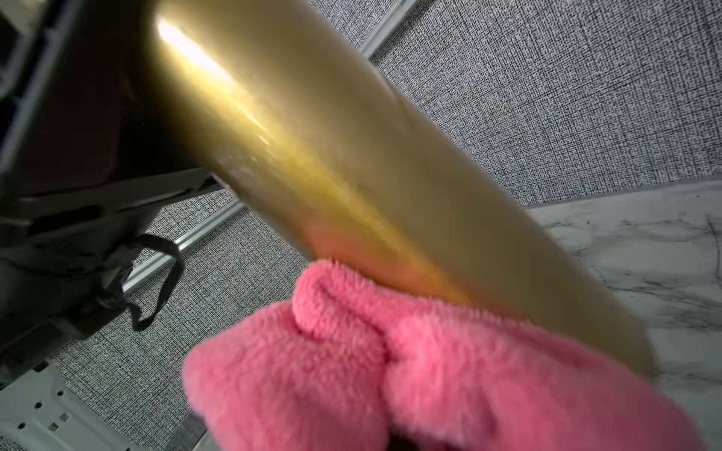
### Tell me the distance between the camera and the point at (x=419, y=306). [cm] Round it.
7 centimetres.

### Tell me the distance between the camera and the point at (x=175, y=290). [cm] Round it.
65 centimetres.

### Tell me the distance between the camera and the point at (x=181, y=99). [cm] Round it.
7 centimetres.

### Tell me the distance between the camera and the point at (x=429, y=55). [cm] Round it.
53 centimetres.

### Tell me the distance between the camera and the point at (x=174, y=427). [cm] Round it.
63 centimetres.

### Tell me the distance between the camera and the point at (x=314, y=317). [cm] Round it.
7 centimetres.

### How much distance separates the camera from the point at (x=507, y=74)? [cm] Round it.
Depth: 46 centimetres.

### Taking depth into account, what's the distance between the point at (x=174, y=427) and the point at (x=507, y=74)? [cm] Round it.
I'd say 104 centimetres.

